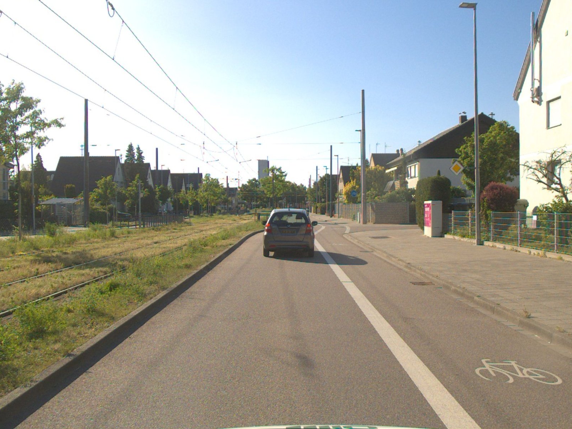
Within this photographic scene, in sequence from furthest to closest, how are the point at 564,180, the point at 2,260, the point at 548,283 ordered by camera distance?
the point at 564,180 → the point at 2,260 → the point at 548,283

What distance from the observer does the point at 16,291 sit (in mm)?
10728

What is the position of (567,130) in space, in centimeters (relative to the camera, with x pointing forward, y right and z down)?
(2559, 1266, -360)

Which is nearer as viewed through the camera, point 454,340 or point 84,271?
point 454,340

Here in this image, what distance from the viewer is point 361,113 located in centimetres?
5438

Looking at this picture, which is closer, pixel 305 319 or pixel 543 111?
pixel 305 319

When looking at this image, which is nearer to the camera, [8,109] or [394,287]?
[394,287]

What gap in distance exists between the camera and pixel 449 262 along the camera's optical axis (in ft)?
51.4

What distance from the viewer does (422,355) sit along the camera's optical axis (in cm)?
631

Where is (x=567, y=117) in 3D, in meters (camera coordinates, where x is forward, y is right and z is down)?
(25.59, 12.65, -4.15)

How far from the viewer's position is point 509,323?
322 inches

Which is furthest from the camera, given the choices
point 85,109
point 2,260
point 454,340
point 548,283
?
point 85,109

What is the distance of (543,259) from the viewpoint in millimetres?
15250

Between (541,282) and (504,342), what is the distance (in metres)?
4.86

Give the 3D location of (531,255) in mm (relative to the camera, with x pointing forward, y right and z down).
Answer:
(16546, 7110, 1124)

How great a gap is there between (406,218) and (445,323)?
43.6 meters

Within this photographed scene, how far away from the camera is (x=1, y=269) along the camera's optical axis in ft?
50.1

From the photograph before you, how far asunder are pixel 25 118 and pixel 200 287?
14163 mm

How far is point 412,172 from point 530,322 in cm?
5161

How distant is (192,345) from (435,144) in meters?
50.4

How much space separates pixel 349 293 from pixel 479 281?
2810 mm

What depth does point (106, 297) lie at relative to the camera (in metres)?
9.82

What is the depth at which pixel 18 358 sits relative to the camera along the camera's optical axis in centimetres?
587
